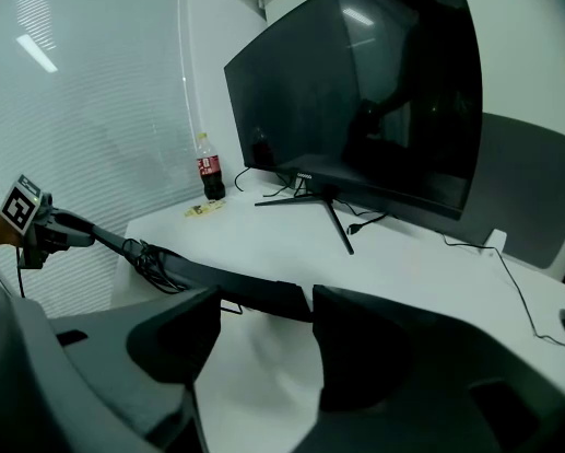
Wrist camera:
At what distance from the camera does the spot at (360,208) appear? approximately 44.5 cm
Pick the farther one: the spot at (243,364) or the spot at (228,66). the spot at (228,66)
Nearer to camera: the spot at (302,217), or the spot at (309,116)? the spot at (309,116)
